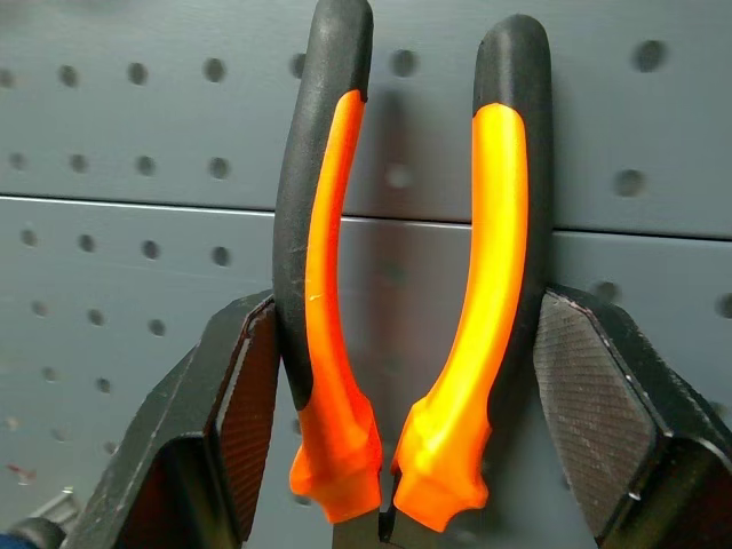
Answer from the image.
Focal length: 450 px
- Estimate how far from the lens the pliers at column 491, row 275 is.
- approximately 84 millimetres
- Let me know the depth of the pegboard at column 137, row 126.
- approximately 130 millimetres
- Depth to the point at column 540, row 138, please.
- approximately 83 millimetres
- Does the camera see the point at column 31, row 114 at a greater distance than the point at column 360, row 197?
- yes
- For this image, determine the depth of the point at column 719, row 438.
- approximately 54 millimetres
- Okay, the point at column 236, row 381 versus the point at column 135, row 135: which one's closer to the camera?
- the point at column 236, row 381
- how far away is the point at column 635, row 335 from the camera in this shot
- approximately 69 millimetres
